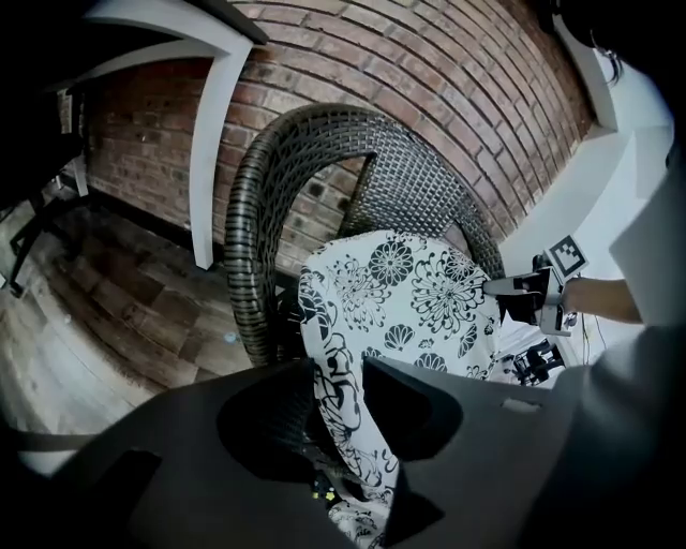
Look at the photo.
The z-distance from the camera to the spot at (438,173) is 31 cm.
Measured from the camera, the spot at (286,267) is 62 cm away.
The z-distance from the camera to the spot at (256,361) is 11 cm.
